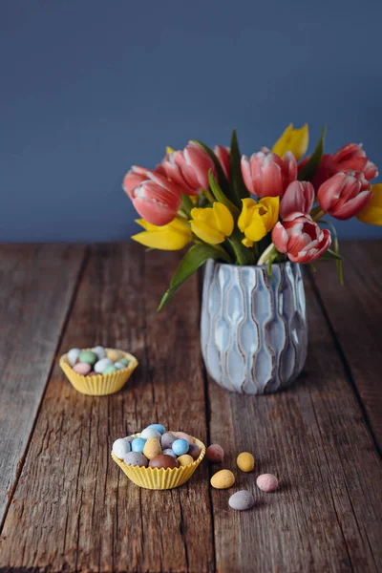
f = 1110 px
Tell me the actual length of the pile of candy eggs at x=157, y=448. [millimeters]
77 millimeters, roughly.
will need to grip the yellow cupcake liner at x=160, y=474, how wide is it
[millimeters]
60 millimeters wide.
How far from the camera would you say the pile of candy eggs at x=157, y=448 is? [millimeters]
Roughly 976 millimeters.
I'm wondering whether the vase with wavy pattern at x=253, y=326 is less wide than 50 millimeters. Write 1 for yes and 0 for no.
0
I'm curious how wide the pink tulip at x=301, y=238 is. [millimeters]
Something like 52 millimeters.
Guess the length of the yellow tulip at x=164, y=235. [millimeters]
It comes to about 57 millimeters.
